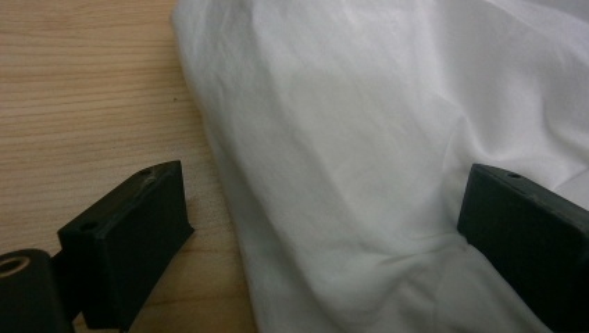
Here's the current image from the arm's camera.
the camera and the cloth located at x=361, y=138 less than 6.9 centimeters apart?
No.
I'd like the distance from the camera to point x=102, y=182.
10.0 centimeters.
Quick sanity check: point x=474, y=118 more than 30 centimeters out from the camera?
No.
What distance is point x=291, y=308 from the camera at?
8.3 centimeters.
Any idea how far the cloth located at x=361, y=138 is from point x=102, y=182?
9.0 centimeters.
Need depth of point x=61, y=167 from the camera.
10.0 centimeters.
